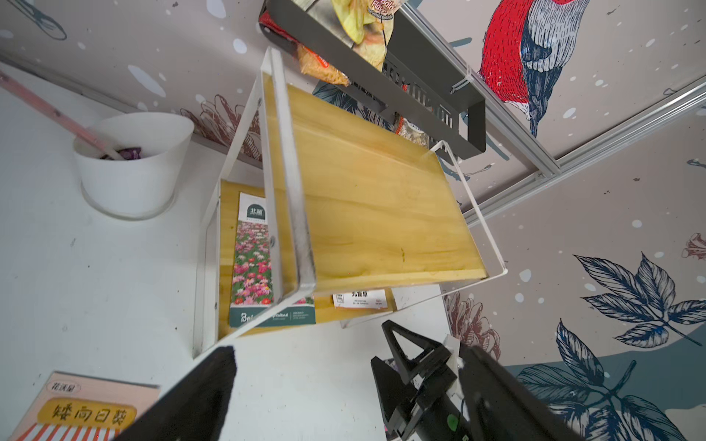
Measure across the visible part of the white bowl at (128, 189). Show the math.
Real size ≈ 15.2 cm
Edge pixels: (110, 215), (140, 112)
Size in pixels = √((140 - 110)² + (215 - 112)²) = 107 px
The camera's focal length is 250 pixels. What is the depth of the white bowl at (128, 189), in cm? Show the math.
Depth = focal length × real size / size in pixels = 250 × 15.2 / 107 = 35.5 cm
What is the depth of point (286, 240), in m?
0.16
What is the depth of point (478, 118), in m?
0.47
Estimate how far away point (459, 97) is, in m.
0.48
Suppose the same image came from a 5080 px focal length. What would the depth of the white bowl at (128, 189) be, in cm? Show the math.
Depth = focal length × real size / size in pixels = 5080 × 15.2 / 107 = 721.6 cm
